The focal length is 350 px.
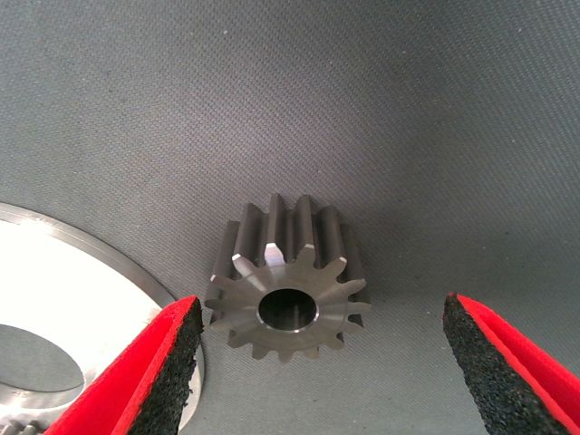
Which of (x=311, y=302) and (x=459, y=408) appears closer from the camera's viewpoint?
(x=311, y=302)

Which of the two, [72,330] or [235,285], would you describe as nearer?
[235,285]

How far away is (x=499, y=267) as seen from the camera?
112 mm

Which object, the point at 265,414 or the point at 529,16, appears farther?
the point at 265,414

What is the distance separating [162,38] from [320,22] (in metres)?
0.035

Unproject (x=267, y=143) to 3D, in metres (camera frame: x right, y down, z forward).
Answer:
(-0.006, -0.021, 0.090)

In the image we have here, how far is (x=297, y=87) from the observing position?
0.083 meters

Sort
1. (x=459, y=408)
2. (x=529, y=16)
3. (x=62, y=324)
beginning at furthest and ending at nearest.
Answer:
(x=459, y=408) > (x=62, y=324) > (x=529, y=16)

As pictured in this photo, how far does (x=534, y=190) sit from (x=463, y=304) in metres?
0.040

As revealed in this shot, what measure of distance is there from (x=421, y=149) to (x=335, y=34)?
36 millimetres

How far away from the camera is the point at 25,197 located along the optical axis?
9.7 centimetres

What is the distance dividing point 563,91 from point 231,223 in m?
0.091

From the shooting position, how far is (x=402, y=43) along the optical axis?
7.8 cm

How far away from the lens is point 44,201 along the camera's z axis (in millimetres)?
98

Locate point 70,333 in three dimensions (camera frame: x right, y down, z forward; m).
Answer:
(-0.073, 0.036, 0.114)

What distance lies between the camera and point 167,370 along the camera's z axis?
0.071 metres

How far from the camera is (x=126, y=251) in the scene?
10.6cm

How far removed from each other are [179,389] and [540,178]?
108 mm

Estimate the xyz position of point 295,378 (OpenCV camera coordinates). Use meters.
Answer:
(0.001, 0.062, 0.140)

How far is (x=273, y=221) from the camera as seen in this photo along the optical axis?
0.085 meters

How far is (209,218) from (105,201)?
2.9 cm

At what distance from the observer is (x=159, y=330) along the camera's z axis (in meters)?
0.079

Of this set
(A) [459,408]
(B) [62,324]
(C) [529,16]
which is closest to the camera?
(C) [529,16]
